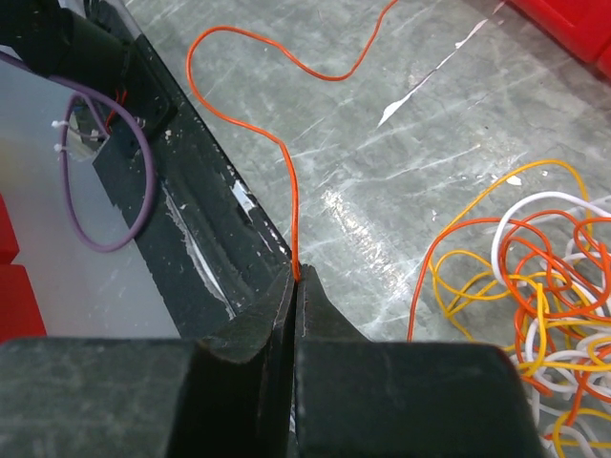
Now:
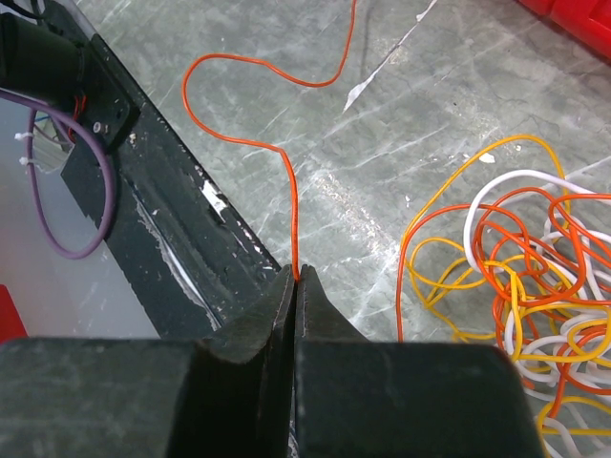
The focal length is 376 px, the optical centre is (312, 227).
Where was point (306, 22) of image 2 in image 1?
[349, 40]
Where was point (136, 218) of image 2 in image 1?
[164, 210]
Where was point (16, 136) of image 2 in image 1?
[53, 124]
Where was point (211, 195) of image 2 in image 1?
[241, 194]
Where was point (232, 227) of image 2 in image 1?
[259, 227]
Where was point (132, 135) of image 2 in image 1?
[167, 132]
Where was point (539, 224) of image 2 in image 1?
[561, 246]
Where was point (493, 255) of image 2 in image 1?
[517, 269]
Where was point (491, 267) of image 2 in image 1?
[515, 281]
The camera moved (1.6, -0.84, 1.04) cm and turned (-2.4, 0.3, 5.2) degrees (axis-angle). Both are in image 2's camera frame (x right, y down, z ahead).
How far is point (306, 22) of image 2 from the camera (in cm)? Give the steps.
In image 1: (349, 40)
Lens distortion: small
With the camera's turn undone = (349, 40) rotated by (2.4, -0.3, -5.2) degrees = (330, 17)
Parallax in x = 330 − 306 = 24 px
Pixels from centre = 330 − 312 = 18 px
Depth = (focal length × move right − pixels from centre × move ahead) / parallax = (376 × 1.6 − 18 × 1.04) / 24 = (601.6 − 18.72) / 24 = 582.88 / 24 = 24.3 cm
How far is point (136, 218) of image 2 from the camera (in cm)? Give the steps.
In image 1: (164, 210)
Lens distortion: small
With the camera's turn undone = (164, 210) rotated by (2.4, -0.3, -5.2) degrees = (160, 208)
Parallax in x = 160 − 136 = 24 px
Pixels from centre = 160 − 312 = -152 px
Depth = (focal length × move right − pixels from centre × move ahead) / parallax = (376 × 1.6 − (-152) × 1.04) / 24 = (601.6 − (-158.08)) / 24 = 759.68 / 24 = 31.7 cm
